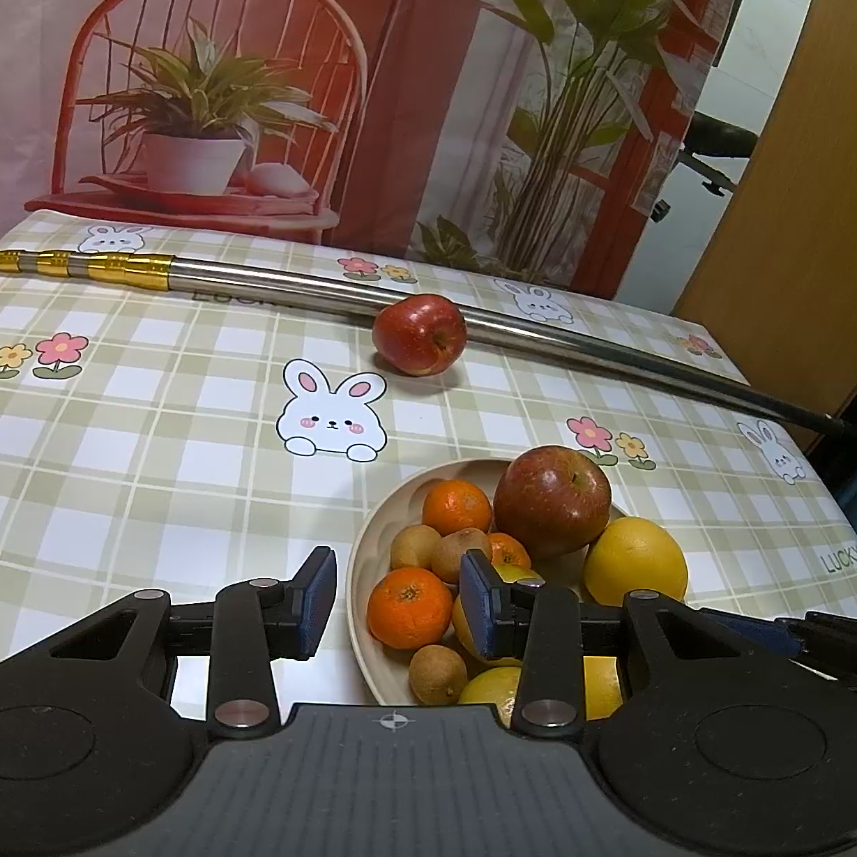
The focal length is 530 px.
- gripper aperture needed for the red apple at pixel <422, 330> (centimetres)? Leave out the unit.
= 6.3
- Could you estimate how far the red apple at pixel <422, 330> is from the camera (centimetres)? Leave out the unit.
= 34.9
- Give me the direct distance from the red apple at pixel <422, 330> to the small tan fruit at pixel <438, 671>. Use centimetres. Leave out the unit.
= 23.1
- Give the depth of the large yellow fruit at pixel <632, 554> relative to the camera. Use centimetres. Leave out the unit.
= 21.8
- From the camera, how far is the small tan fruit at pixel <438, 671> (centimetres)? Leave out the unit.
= 18.1
